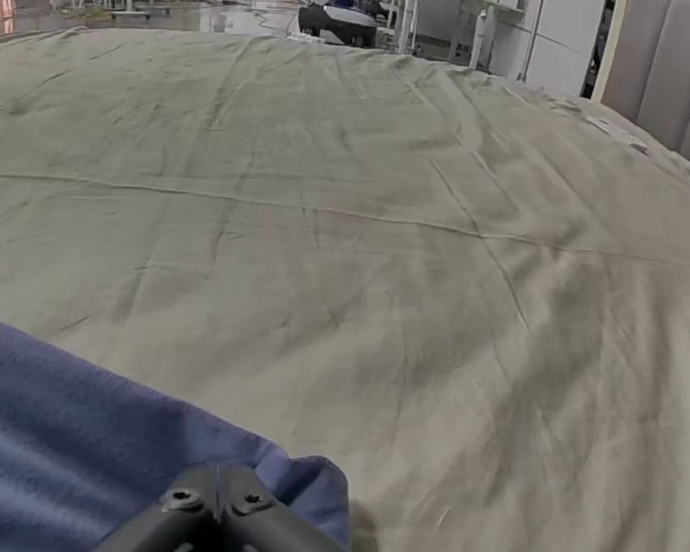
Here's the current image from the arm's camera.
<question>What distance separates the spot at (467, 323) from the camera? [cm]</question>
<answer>22.8 cm</answer>
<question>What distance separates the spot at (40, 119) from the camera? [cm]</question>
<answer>33.4 cm</answer>
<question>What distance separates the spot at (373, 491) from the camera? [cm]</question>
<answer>14.4 cm</answer>
